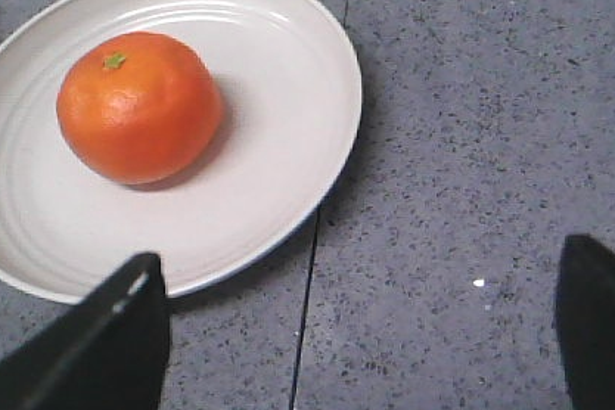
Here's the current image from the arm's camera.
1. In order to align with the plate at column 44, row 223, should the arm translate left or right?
Left.
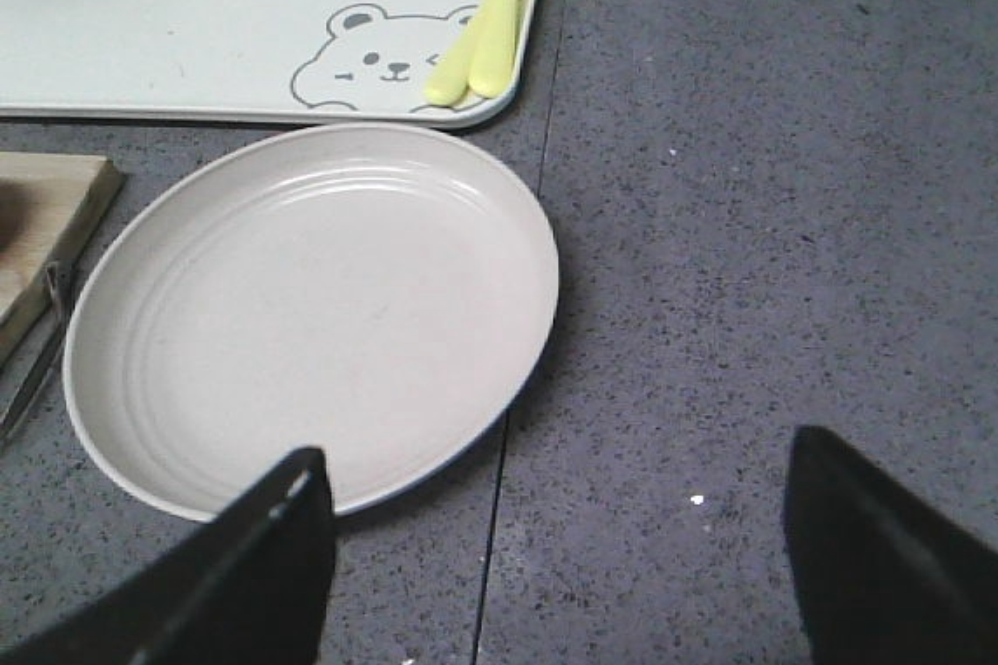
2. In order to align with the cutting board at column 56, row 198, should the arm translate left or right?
Left.
